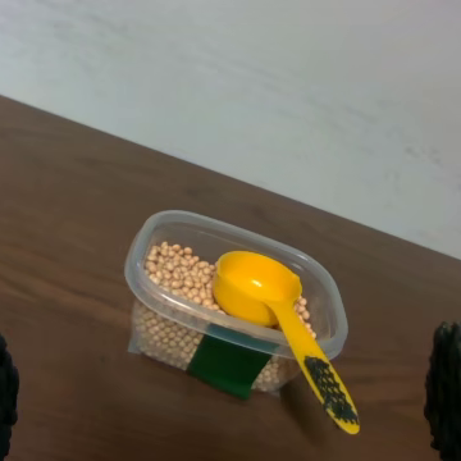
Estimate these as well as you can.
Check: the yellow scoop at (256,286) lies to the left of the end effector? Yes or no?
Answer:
No
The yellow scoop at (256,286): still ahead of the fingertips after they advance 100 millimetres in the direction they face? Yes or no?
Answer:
Yes
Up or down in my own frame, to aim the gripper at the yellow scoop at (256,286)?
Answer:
Down
